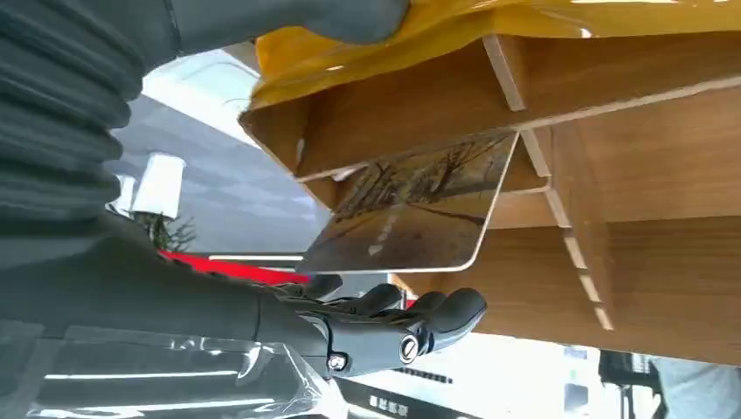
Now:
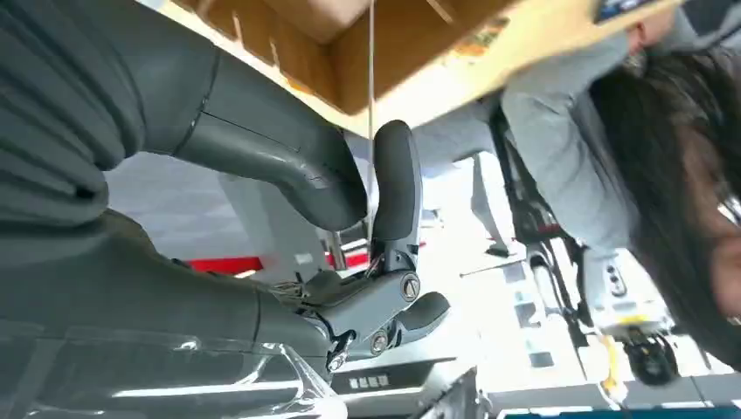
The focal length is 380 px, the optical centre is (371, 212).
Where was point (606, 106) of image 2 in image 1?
out of view
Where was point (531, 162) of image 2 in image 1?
hidden
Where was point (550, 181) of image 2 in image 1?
[670, 360]
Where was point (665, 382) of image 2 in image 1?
out of view
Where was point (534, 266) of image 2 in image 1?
[605, 379]
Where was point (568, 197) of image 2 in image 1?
[683, 388]
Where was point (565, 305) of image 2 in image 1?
out of view
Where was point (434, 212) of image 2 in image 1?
hidden
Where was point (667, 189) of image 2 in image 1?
out of view
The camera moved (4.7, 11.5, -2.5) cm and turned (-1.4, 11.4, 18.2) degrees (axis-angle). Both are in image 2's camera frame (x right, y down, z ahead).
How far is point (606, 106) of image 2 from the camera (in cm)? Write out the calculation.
In image 1: out of view, so can't triangulate
Estimated depth ~ 64.8 cm
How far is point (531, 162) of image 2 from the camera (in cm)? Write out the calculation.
In image 1: hidden, so can't triangulate
Estimated depth ~ 59.6 cm
